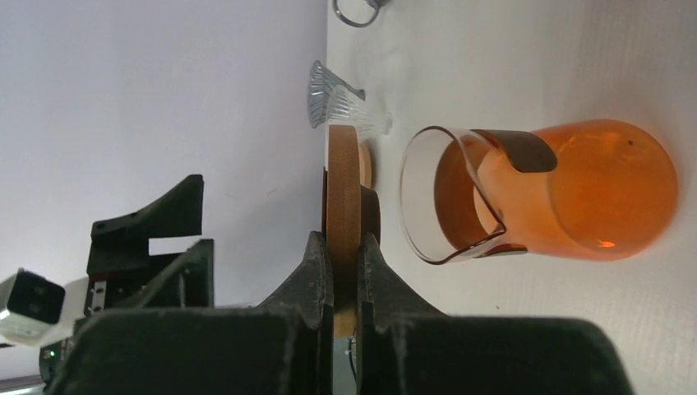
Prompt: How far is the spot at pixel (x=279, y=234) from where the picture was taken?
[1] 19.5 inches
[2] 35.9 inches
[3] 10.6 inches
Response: [2] 35.9 inches

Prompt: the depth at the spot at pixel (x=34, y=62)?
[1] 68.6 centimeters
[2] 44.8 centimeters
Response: [1] 68.6 centimeters

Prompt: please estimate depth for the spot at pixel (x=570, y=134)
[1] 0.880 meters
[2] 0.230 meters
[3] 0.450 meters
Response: [2] 0.230 meters

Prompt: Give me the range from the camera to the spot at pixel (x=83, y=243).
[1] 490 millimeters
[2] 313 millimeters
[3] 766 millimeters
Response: [3] 766 millimeters

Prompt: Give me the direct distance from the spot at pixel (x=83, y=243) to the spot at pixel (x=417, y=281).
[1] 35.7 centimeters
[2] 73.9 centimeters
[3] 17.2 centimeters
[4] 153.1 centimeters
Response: [2] 73.9 centimeters

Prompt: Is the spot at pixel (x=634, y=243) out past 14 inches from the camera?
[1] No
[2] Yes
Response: [1] No

